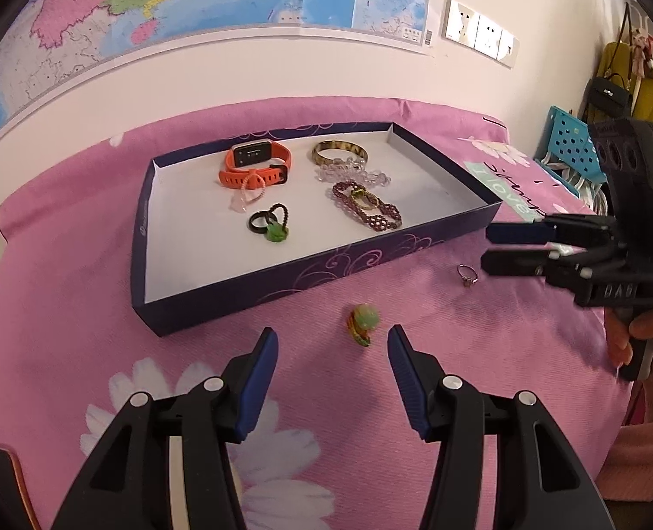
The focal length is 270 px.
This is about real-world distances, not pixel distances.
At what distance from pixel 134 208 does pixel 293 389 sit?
0.725 feet

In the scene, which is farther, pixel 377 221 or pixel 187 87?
pixel 187 87

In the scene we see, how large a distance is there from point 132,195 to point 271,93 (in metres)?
0.224

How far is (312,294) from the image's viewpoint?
0.162 m

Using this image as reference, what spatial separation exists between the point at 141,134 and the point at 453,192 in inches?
15.09

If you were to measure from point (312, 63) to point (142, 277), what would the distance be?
0.341 meters

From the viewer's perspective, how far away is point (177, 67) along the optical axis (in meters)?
0.222

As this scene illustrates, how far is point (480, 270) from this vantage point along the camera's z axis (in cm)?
18.8

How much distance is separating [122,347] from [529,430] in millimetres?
195

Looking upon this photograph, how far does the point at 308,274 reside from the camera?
0.150 meters

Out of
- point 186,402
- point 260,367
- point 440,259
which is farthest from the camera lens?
point 440,259

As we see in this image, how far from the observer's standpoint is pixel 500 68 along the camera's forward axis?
0.375 m

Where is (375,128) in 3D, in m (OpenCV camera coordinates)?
(0.062, -0.176, 0.307)

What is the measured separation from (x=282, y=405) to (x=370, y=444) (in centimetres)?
4.7

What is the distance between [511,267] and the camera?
5.30 inches

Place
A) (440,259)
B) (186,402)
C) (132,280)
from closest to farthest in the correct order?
(186,402), (132,280), (440,259)

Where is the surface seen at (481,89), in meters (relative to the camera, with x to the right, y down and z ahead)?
(0.335, -0.384, 0.411)

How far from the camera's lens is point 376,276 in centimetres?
17.5

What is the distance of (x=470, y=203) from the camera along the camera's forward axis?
0.242 metres

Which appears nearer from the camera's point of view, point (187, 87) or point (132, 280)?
point (132, 280)

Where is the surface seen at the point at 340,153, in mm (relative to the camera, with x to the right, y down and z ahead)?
(15, -130, 290)

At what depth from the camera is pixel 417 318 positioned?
15.5 cm

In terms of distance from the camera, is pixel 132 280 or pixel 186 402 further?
pixel 132 280
